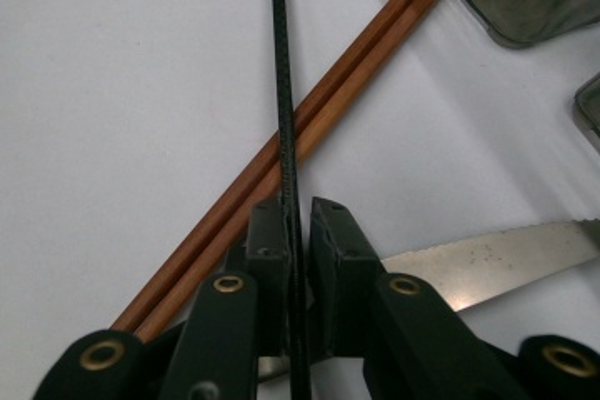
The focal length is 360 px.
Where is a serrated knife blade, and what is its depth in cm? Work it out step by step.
Location: (474, 269)
Endpoints: (495, 232), (508, 290)
Span in pixels = sqrt((508 - 495)**2 + (290 - 232)**2) = 59 px
Physical span ~ 1.7 cm
Distance from the camera = focal length * physical span / span in pixels = 360 * 1.7 / 59 = 10.4 cm
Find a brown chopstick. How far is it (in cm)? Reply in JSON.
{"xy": [325, 120], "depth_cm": 12.1}
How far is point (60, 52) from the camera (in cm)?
15.0
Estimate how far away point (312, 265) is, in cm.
9.0
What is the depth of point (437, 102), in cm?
12.9
